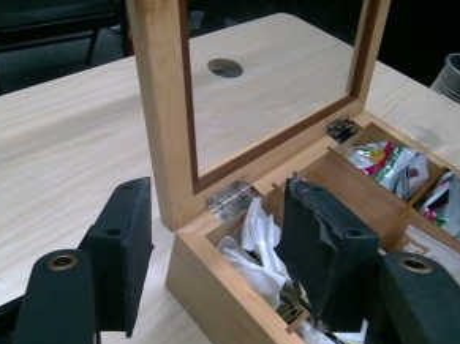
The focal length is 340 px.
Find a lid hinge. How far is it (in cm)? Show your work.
Pixel: (230, 201)
Opposite edges: (224, 188), (239, 211)
Size in the image = sqrt((239 - 224)^2 + (211 - 188)^2) = 27 px
True size: about 1.8 cm
Depth = focal length * true size / size in the image = 340 * 1.8 / 27 = 22.7 cm
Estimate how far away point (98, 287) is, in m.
0.076
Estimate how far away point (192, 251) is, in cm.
19.8
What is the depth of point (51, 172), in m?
0.313
